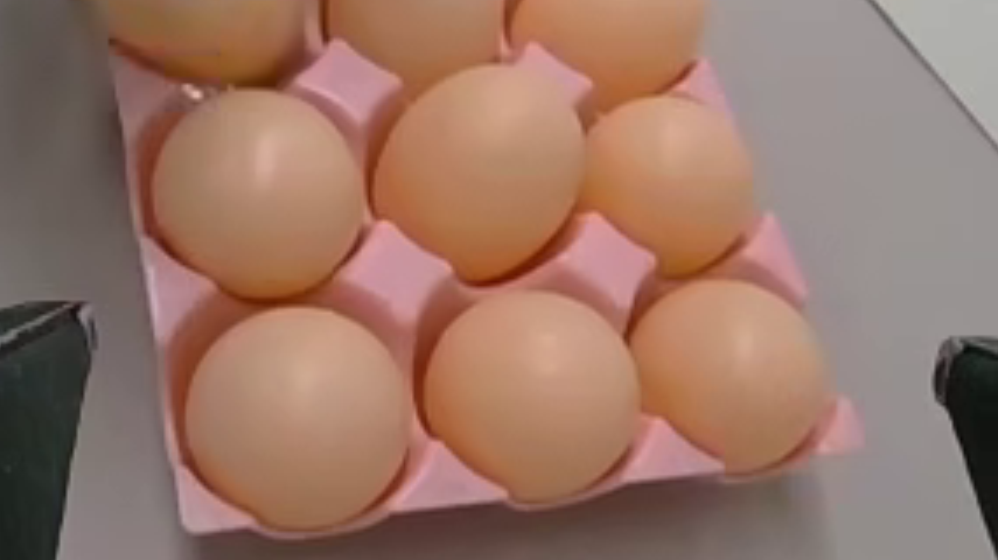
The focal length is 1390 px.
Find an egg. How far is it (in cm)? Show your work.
Location: (299, 404)
Endpoints: (197, 367), (400, 468)
Apparent size = √((400 − 197)² + (468 − 367)²) = 227 px
Physical size ≈ 3.9 cm
Distance from the camera = focal length × physical size ÷ apparent size = 1390 × 3.9 ÷ 227 = 23.9 cm
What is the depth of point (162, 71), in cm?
27.4
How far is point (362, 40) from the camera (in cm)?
29.0
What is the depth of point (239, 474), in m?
0.228
